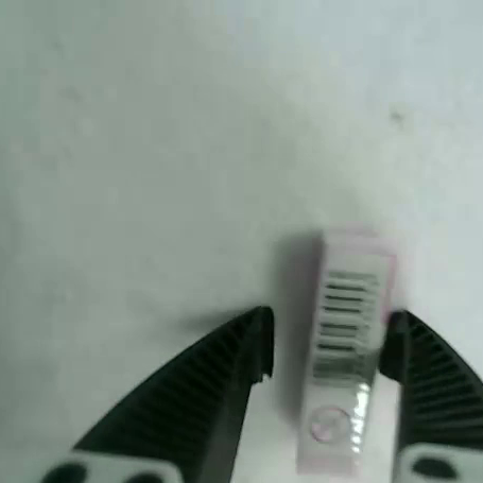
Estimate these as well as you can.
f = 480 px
length the small pink block @ (342, 349) please
A: 0.250 m
B: 0.486 m
C: 0.129 m
D: 0.066 m
D

Looking at the small pink block @ (342, 349), how wide is it?
0.019 m.

Compute the depth of the white table @ (115, 126) in camera coordinates.
A: 0.078 m
B: 0.118 m
B

How far does the small pink block @ (342, 349) lie from the point of view of this shot?
A: 0.126 m
B: 0.047 m
C: 0.206 m
D: 0.077 m
A

